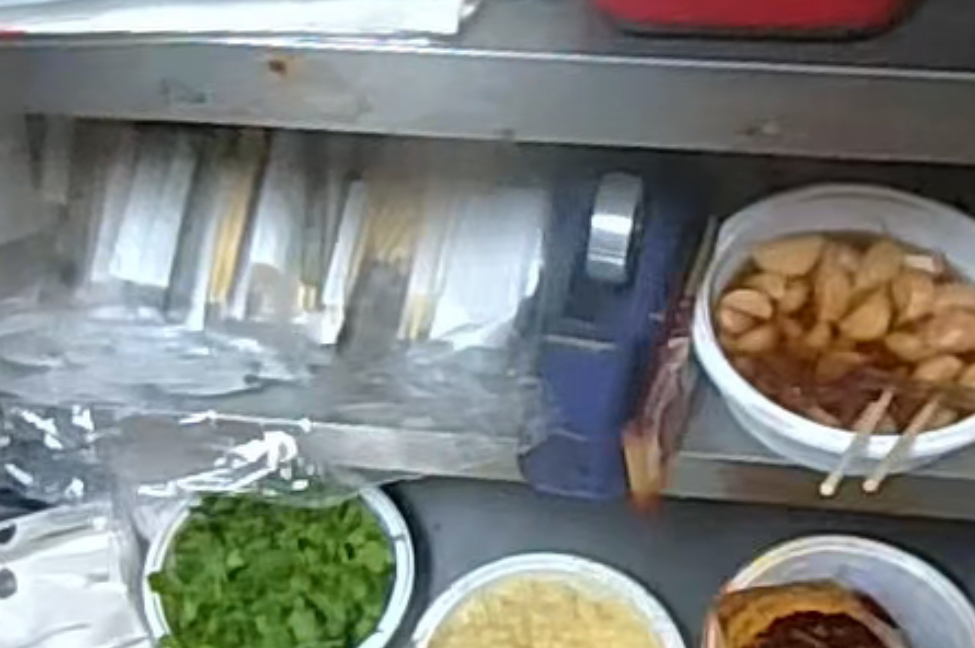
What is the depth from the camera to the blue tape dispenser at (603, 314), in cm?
68.0
